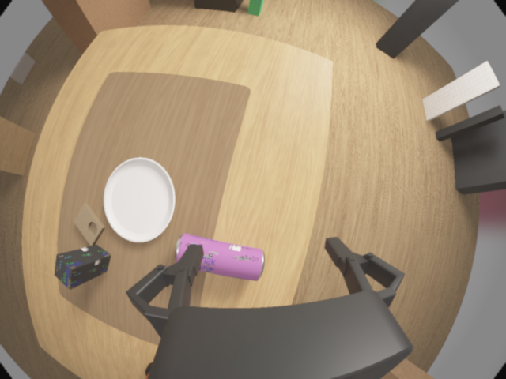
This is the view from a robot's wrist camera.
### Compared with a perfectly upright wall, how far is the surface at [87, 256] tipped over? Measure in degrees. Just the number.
0

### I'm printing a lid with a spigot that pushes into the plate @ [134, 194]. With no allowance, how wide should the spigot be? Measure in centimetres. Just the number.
14.4

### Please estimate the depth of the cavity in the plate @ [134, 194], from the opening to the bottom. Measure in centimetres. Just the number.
0.8

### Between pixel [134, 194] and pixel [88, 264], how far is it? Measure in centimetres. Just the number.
15.1

